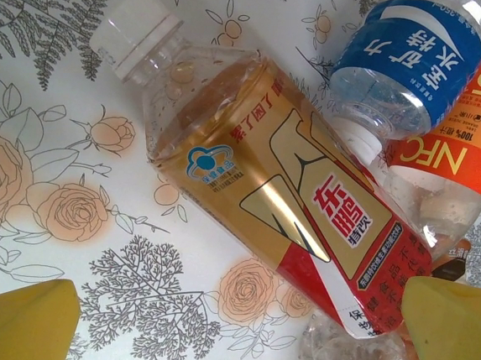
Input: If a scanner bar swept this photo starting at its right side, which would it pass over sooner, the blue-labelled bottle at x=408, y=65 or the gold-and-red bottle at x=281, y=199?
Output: the blue-labelled bottle
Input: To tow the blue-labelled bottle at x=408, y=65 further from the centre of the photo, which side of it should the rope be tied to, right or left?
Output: right
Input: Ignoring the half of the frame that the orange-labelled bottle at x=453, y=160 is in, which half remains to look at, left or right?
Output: left
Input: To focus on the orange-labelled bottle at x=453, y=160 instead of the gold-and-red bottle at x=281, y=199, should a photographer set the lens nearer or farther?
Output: farther
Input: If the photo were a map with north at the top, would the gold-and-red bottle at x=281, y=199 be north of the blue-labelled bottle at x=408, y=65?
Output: no
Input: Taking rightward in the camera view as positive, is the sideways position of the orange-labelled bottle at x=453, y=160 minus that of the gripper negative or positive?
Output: positive
